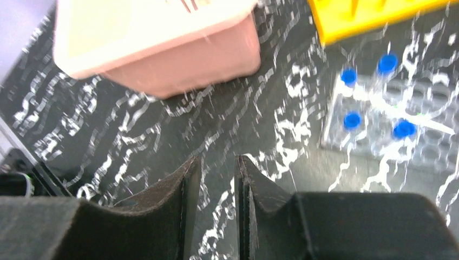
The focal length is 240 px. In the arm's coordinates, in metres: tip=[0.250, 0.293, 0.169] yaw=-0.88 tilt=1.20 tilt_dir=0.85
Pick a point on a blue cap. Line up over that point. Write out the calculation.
Blue cap: pixel (353, 119)
Where the gripper would land: (266, 179)
Error right in the image ≈ 0.092 m
Error up in the image ≈ 0.037 m
Image right, in the arm's axes = (cos(yaw), sin(yaw)) = (cos(-0.88), sin(-0.88)) = (0.637, -0.771)
Image up, in the arm's axes = (-sin(yaw), cos(yaw)) = (0.771, 0.637)
Move = error right × image right + error up × image up = 0.092 × (0.637, -0.771) + 0.037 × (0.771, 0.637) = (0.087, -0.047) m
Target = tip + move = (0.250, 0.293) + (0.087, -0.047) = (0.337, 0.246) m
Distance to move = √(0.087² + (-0.047)²) = 0.099 m
Lined up before moving (within 0.02 m)? 0.099 ≥ 0.02, so no
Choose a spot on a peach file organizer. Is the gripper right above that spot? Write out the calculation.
Peach file organizer: pixel (168, 46)
Where the gripper would land: (266, 179)
Error right in the image ≈ -0.050 m
Error up in the image ≈ 0.105 m
Image right, in the arm's axes = (cos(yaw), sin(yaw)) = (cos(-0.88), sin(-0.88)) = (0.637, -0.771)
Image up, in the arm's axes = (-sin(yaw), cos(yaw)) = (0.771, 0.637)
Move = error right × image right + error up × image up = -0.050 × (0.637, -0.771) + 0.105 × (0.771, 0.637) = (0.049, 0.105) m
Target = tip + move = (0.250, 0.293) + (0.049, 0.105) = (0.299, 0.398) m
Distance to move = √(0.049² + 0.105²) = 0.116 m
Lined up (within 0.02 m)? 0.116 ≥ 0.02, so no
